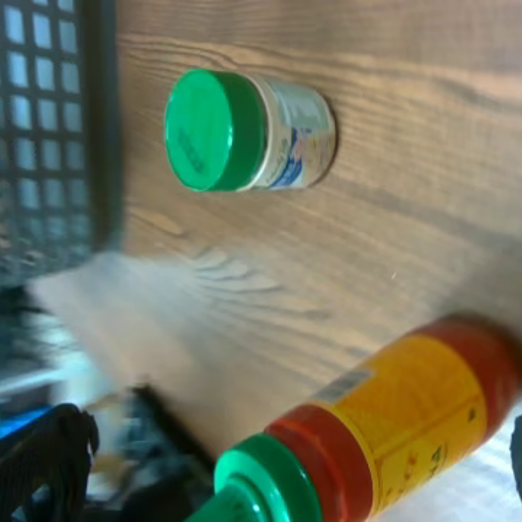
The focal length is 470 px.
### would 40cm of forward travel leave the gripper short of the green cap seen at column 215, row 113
no

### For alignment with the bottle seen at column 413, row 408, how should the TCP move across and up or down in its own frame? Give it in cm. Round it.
right by 4cm / down by 6cm

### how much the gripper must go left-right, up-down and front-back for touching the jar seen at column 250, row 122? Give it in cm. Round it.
left by 3cm / up by 3cm / forward by 18cm

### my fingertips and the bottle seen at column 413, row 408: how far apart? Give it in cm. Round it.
approximately 10cm

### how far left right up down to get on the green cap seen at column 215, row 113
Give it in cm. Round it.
left by 5cm / up by 4cm

